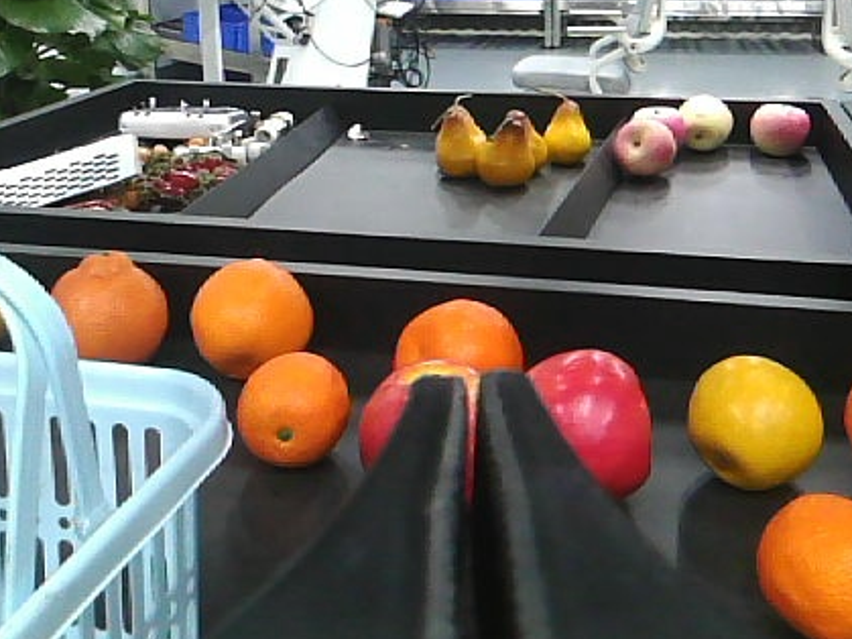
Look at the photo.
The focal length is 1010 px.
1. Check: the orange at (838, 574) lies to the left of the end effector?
No
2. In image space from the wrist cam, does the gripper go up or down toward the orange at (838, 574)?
Down
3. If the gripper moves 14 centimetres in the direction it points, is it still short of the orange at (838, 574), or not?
Yes
